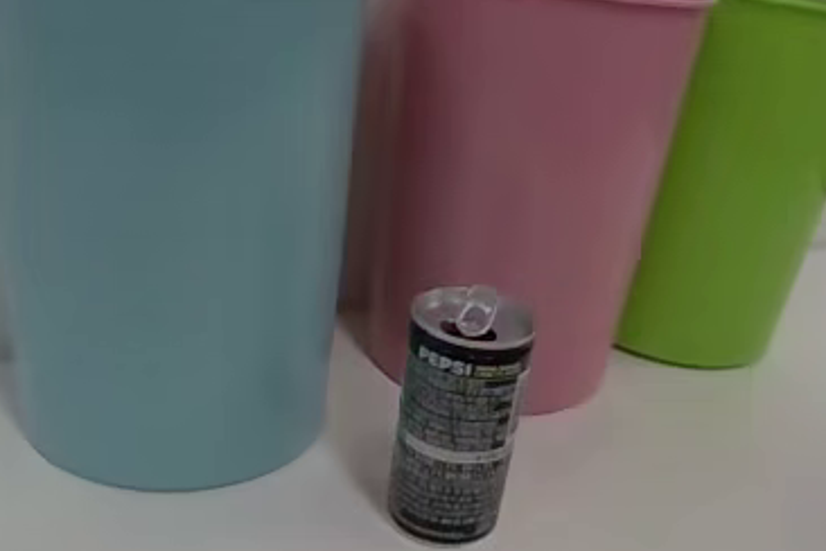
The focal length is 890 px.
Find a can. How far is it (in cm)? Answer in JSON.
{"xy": [466, 371], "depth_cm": 34.9}
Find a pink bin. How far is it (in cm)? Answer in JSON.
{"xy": [533, 129], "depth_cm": 41.3}
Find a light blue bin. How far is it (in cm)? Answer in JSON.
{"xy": [165, 161], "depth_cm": 32.0}
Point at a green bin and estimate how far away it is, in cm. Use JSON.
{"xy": [770, 105], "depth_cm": 48.4}
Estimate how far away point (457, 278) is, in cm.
46.1
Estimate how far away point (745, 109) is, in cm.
48.7
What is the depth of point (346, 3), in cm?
32.7
